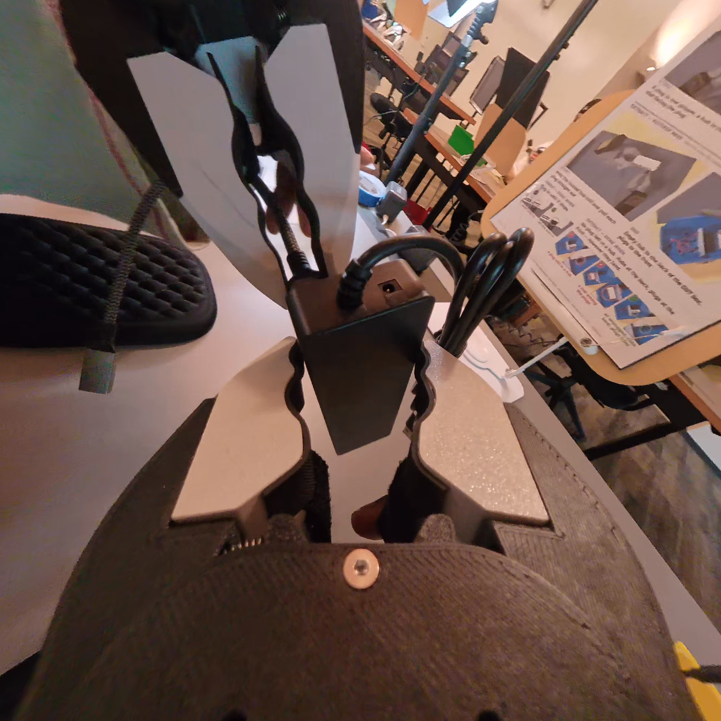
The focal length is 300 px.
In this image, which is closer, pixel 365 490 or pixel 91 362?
pixel 91 362

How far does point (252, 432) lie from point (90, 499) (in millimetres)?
191

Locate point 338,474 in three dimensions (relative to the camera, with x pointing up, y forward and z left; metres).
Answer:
(-0.107, 0.286, 0.021)

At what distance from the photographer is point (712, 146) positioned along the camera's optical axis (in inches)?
13.19

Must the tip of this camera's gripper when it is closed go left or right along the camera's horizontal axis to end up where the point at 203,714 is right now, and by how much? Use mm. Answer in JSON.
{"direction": "left", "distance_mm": 19}

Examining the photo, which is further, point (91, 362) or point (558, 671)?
point (91, 362)

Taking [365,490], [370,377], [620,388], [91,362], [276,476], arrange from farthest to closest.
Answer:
[620,388] → [365,490] → [91,362] → [370,377] → [276,476]

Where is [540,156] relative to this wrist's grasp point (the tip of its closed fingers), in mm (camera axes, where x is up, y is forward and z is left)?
(290, 297, -264)

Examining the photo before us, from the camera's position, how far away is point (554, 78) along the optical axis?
3.671 metres

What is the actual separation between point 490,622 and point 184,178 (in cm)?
14.6

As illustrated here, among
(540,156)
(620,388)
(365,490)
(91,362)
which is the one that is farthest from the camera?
(620,388)

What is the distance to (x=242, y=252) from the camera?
119 mm

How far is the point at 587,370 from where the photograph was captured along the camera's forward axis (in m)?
1.537

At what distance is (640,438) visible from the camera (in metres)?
1.570

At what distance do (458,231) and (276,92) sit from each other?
1915 millimetres

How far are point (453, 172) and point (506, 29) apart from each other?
11.923 ft

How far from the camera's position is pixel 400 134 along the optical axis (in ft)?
7.389

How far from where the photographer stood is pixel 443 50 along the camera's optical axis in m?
2.836

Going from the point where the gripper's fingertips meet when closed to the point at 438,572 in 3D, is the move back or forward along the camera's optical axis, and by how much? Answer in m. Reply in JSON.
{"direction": "back", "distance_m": 0.095}

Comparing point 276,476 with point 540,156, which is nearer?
point 276,476

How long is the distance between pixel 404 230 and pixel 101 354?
2.148ft

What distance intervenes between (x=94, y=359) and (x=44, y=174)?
0.112m

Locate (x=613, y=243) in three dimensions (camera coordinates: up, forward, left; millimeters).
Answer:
(148, 381, -318)

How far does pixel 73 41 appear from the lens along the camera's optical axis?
0.092 metres

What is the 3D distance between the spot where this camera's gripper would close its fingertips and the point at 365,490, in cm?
19.7

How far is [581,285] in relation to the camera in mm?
399

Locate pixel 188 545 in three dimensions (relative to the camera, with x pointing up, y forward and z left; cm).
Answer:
(-3.5, 5.6, 3.2)
